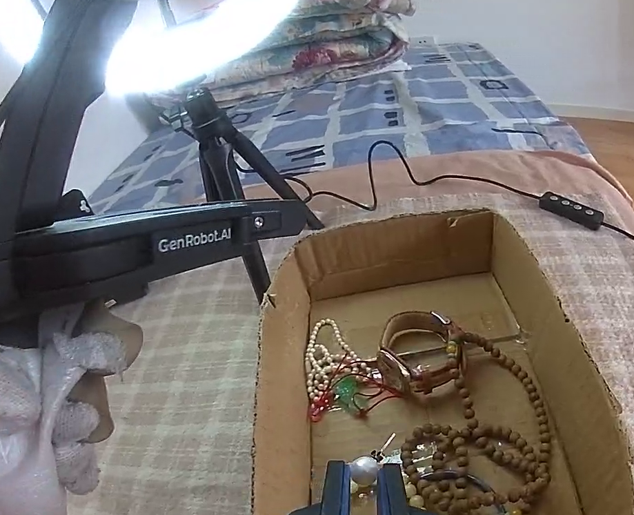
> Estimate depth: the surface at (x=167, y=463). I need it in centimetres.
26.6 cm.
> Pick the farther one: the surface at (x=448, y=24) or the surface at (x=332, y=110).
The surface at (x=448, y=24).
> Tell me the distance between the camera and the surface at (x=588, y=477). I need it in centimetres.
16.3 cm.
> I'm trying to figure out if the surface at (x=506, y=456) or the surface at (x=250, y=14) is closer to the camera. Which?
The surface at (x=506, y=456).
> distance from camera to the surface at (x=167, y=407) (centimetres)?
31.0 cm.
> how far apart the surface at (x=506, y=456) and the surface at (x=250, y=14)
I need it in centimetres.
32.9 cm.
